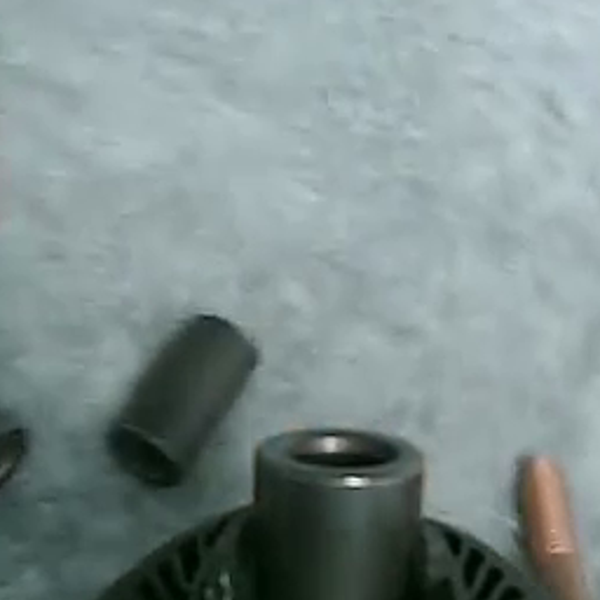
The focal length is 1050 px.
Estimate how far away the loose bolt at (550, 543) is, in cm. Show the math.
Actual span ≈ 1.2 cm
Opposite edges: (520, 550), (578, 538)
Span in pixels = √((578 - 520)² + (550 - 538)²) = 59 px
Depth = focal length · actual span / span in pixels = 1050 · 1.2 / 59 = 21.4 cm
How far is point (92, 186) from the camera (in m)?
0.251
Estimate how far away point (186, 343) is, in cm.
21.7
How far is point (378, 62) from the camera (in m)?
0.308
